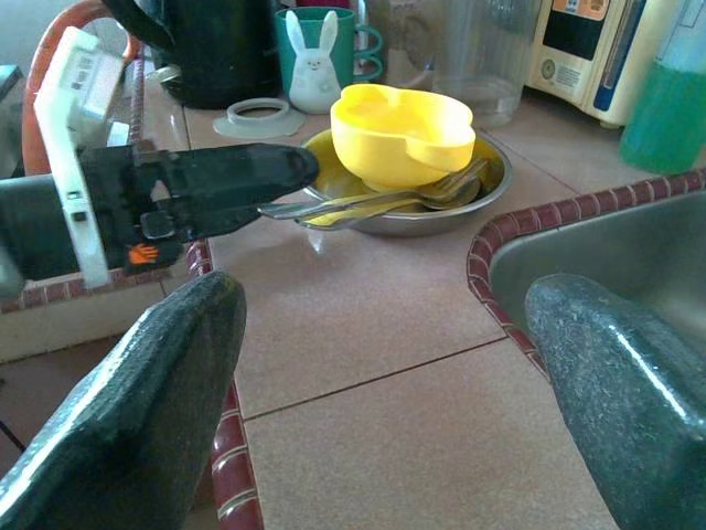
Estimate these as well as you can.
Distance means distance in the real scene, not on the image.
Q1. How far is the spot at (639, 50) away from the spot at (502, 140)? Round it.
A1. Roughly 13 cm.

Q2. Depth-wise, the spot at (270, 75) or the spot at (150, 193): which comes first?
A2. The spot at (150, 193).

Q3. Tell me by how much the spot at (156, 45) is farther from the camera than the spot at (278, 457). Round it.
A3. Roughly 27 cm.

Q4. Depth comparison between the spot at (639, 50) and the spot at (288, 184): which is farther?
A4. The spot at (639, 50).

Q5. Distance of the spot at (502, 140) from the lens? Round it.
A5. Roughly 43 cm.

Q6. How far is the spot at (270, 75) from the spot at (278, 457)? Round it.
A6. Roughly 43 cm.

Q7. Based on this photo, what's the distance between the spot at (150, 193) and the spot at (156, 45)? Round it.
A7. Roughly 31 cm.

